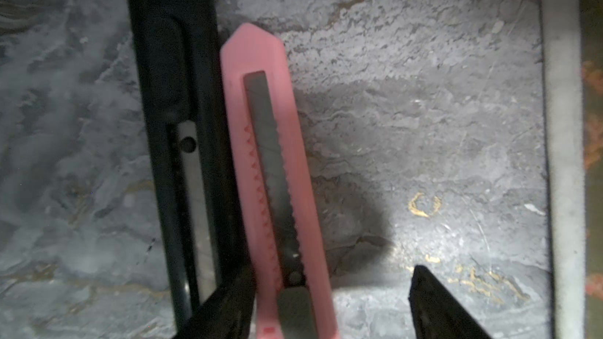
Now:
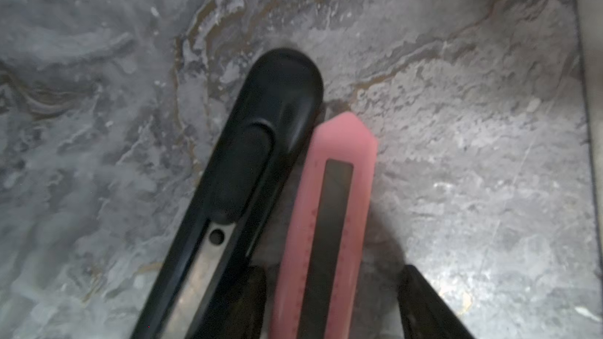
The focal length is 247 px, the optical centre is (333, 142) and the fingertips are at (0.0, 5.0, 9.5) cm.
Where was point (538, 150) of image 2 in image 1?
[500, 68]
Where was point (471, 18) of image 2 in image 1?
out of view
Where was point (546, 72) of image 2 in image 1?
out of view
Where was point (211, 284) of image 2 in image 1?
[206, 193]
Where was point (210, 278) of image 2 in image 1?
[203, 188]
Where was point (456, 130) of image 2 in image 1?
[430, 49]
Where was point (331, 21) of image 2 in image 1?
out of view
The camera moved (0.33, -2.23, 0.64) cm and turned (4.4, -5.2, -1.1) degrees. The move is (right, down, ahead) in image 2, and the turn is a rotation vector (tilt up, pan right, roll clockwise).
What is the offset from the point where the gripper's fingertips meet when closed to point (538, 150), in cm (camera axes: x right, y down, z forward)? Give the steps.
Same point in image 1: (500, 68)
Lens distortion: small, but non-square pixels can throw off triangulation
Depth by eye ≈ 9.0 cm
Right of the camera = (x − centre x) × depth / focal length = (538 − 333) × 9.0 / 247 = 7.5 cm
Down from the camera = (y − centre y) × depth / focal length = (150 − 142) × 9.0 / 247 = 0.3 cm
Offset = (right, down, depth) − fingertips = (7.5, 0.3, 9.0) − (0.0, 5.0, 9.5) = (7.5, -4.7, -0.5) cm
Is that point where the fingertips would close? no
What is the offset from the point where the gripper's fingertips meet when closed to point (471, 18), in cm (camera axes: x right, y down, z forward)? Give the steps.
Same point in image 1: out of view, so can't triangulate
Depth by eye ≈ 9.0 cm
Right of the camera ≈ 5.0 cm
Down from the camera ≈ -4.2 cm
Offset = (right, down, depth) − fingertips = (5.0, -4.2, 9.0) − (0.0, 5.0, 9.5) = (5.0, -9.2, -0.5) cm
Is that point where the fingertips would close? no
